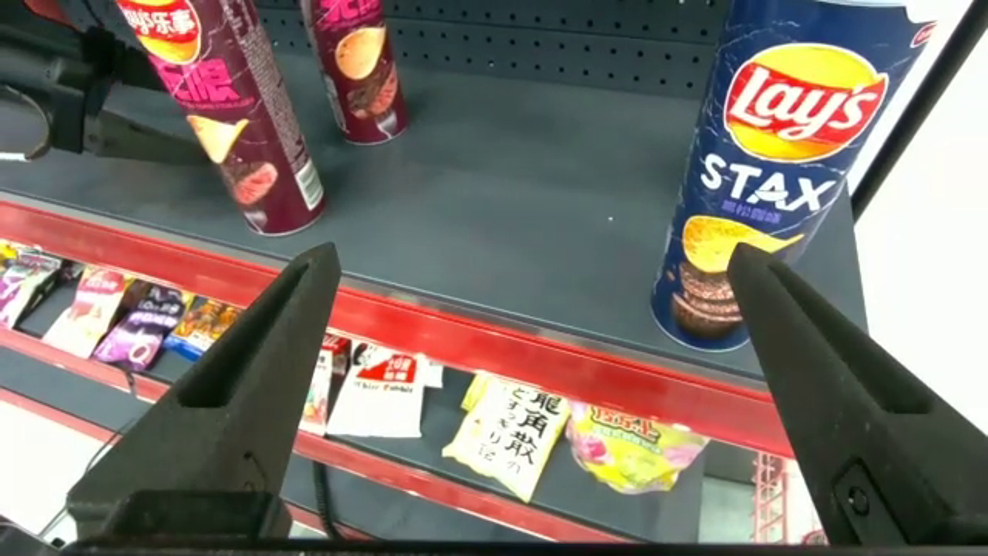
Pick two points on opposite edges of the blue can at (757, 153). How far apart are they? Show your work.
True span ≈ 6.2 cm
Opposite edges: (699, 120), (836, 198)
Apparent span = √((836 − 699)² + (198 − 120)²) = 158 px
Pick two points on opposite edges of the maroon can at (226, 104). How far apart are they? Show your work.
True span ≈ 6.3 cm
Opposite edges: (192, 125), (280, 73)
Apparent span = √((280 − 192)² + (125 − 73)²) = 102 px
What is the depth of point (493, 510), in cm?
67.3
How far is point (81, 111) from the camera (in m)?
0.341
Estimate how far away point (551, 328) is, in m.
0.321
